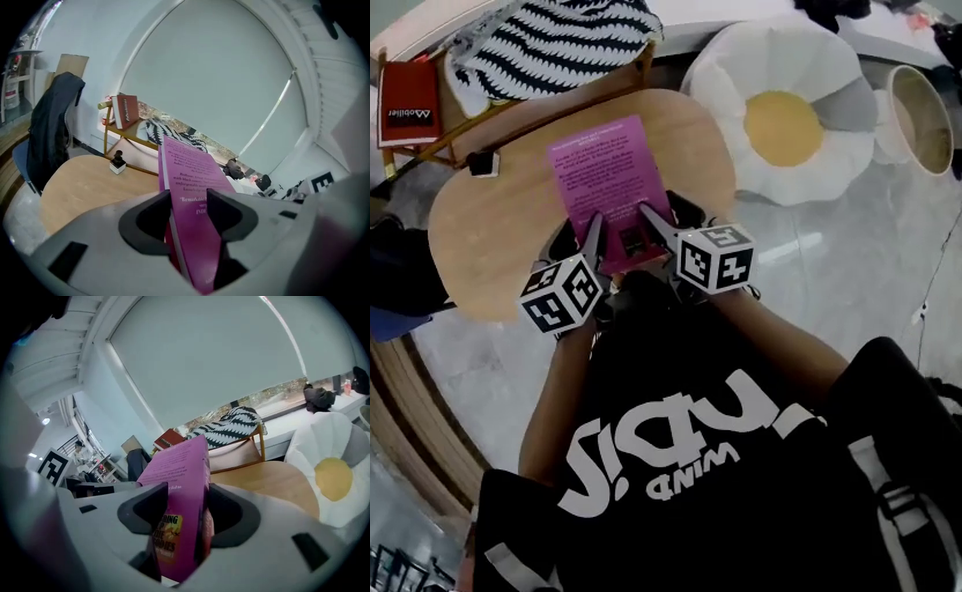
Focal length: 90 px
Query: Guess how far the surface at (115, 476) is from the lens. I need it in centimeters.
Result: 188.6 cm.
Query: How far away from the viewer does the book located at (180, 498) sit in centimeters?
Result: 9.3 cm.
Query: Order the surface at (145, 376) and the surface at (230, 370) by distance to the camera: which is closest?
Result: The surface at (230, 370).
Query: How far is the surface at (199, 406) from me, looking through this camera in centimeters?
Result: 85.4 cm.
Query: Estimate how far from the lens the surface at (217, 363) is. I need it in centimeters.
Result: 57.9 cm.
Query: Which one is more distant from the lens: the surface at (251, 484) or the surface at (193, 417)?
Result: The surface at (193, 417).
